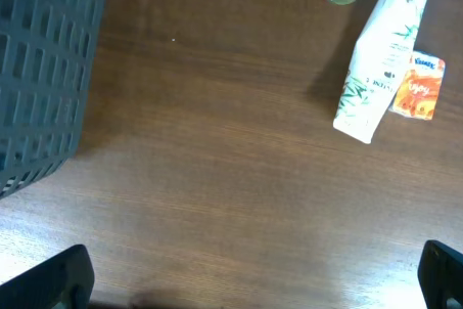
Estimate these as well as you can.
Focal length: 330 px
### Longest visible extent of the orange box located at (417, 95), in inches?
3.1 inches

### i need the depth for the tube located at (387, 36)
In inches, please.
15.1 inches

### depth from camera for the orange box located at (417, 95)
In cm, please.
40.0 centimeters

